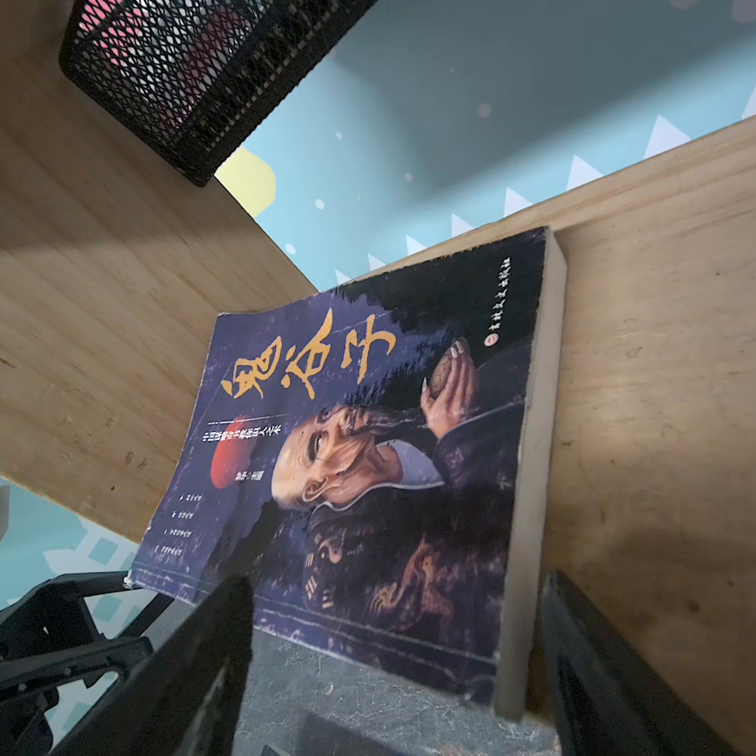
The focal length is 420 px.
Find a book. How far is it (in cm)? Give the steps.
Position in the image: (362, 476)
Edges: (322, 651), (460, 252)
Size in the image = √((460 - 322)² + (651 - 252)²) = 422 px
Real size ≈ 13.3 cm
Distance from the camera = focal length × real size / size in the image = 420 × 13.3 / 422 = 13.2 cm
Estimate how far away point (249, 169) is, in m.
0.47
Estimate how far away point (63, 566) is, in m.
0.60
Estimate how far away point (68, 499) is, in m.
0.21
